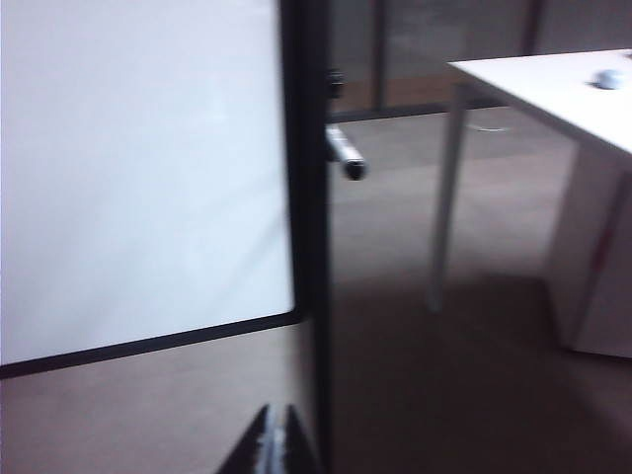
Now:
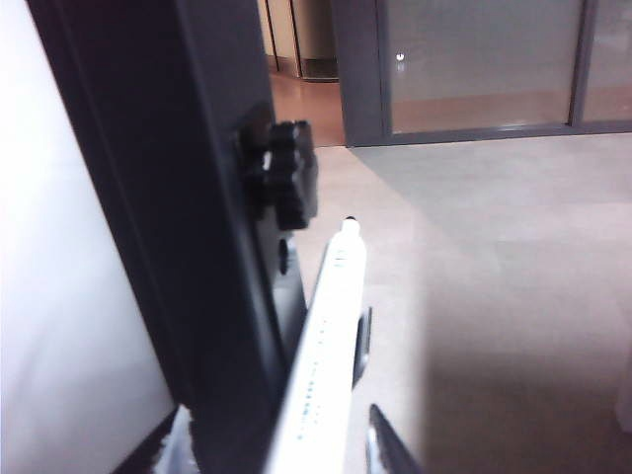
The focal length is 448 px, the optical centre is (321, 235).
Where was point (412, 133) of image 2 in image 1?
hidden
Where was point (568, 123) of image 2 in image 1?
[375, 109]
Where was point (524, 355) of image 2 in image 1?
[364, 278]
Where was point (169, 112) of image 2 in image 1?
[318, 67]
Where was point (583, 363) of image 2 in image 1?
[402, 277]
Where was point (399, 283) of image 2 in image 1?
hidden
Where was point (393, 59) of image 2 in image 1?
hidden
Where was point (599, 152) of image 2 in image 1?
[398, 131]
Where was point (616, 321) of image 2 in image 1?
[420, 247]
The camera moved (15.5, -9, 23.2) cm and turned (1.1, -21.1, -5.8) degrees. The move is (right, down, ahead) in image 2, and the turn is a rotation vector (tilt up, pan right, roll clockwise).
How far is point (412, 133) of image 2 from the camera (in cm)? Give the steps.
Match in image 1: hidden, so can't triangulate
Estimated depth: about 268.4 cm
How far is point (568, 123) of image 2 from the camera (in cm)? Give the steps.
Match in image 1: (375, 109)
Lens distortion: small
Without the rotation = (375, 109) rotated by (-1.1, 21.1, 5.8) degrees = (572, 119)
Shift in x = 572 - 568 = 4 px, too small to triangulate
Estimated depth: about 250.8 cm
